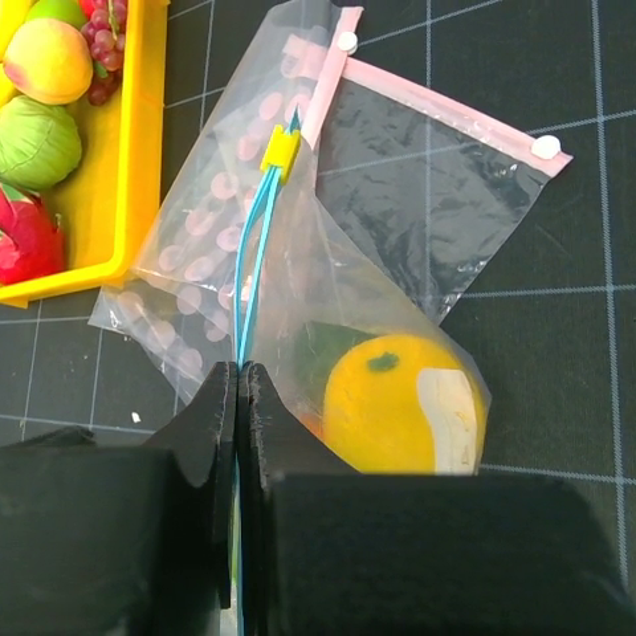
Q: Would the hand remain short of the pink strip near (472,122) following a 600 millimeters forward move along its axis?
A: no
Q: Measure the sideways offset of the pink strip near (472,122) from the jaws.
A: 157 millimeters right
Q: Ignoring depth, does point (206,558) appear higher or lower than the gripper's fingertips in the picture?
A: lower
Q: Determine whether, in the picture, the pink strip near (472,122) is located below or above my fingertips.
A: above
